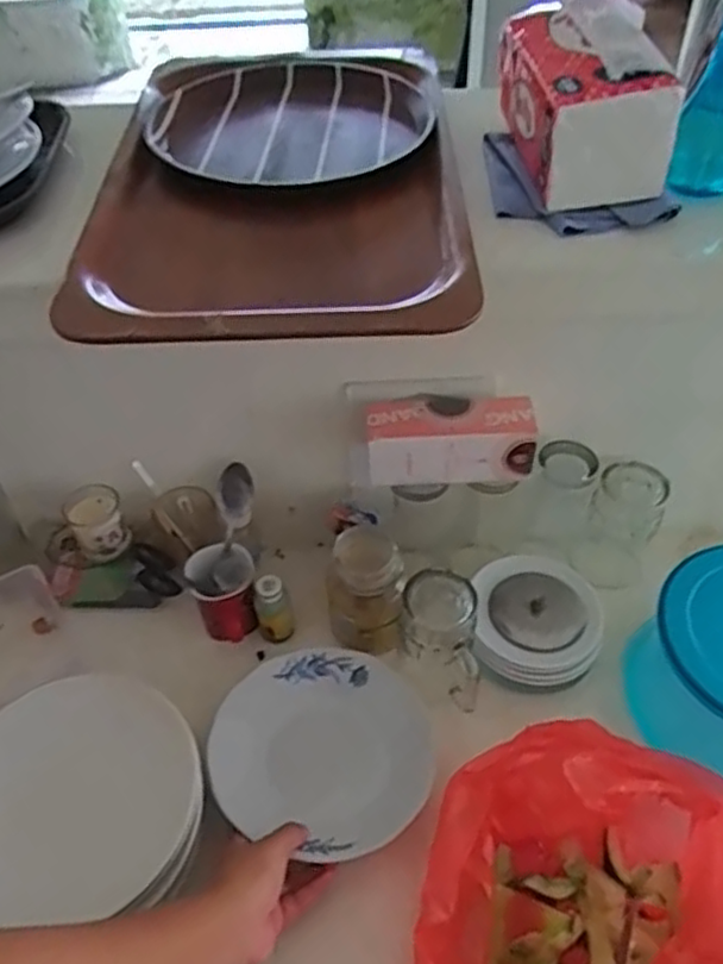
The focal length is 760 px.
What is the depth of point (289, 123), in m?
0.752
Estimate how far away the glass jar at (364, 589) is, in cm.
74.3
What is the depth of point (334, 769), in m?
0.674
